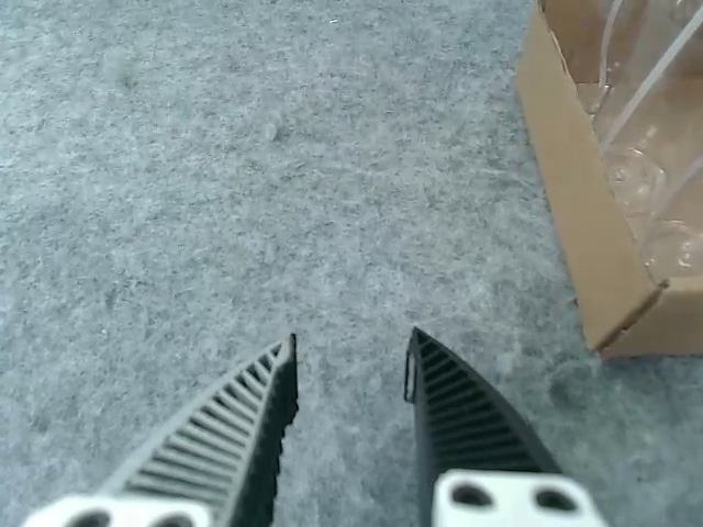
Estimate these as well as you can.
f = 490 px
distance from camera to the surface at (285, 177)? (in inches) 9.6
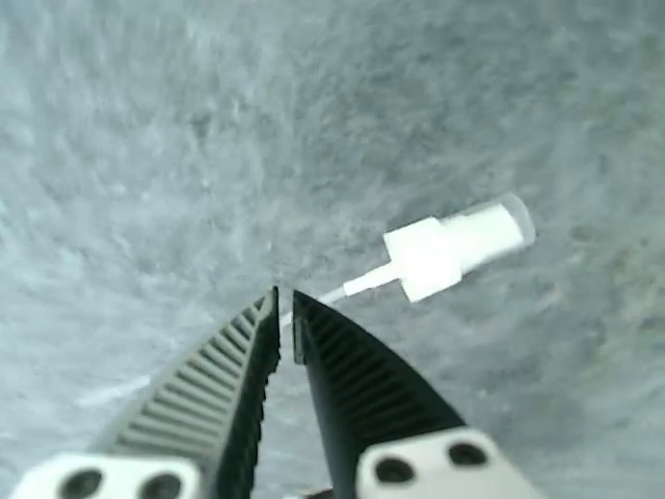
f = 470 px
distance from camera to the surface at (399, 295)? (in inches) 7.0
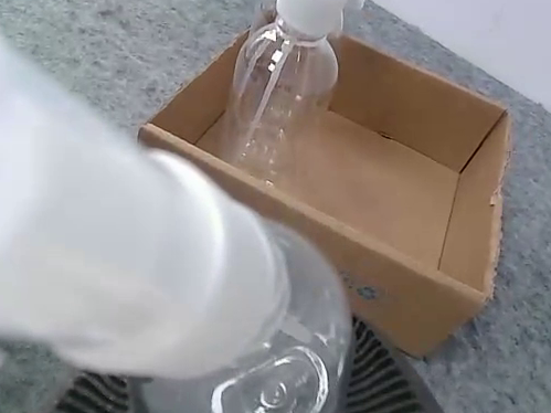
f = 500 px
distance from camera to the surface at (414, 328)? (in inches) 8.4
